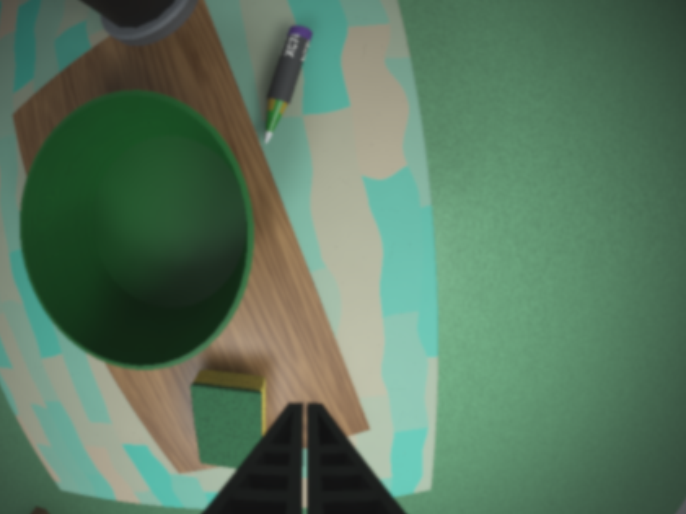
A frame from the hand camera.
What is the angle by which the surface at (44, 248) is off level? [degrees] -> 78
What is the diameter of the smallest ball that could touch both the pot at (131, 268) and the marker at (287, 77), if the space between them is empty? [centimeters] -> 2.8
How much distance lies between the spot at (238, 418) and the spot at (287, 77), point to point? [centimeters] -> 27.6
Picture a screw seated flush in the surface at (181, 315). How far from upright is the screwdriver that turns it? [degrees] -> 77
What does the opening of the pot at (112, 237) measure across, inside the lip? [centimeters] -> 17.6
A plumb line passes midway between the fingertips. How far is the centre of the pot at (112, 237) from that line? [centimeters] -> 12.6
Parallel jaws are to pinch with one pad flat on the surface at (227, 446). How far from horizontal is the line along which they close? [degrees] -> 90
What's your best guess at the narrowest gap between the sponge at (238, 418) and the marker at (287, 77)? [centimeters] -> 19.5
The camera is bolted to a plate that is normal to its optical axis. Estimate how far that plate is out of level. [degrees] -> 12
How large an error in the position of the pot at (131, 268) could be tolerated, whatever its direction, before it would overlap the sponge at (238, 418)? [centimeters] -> 5.1
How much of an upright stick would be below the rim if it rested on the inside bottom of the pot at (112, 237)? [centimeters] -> 7.5
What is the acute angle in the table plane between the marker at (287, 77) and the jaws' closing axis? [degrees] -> 76
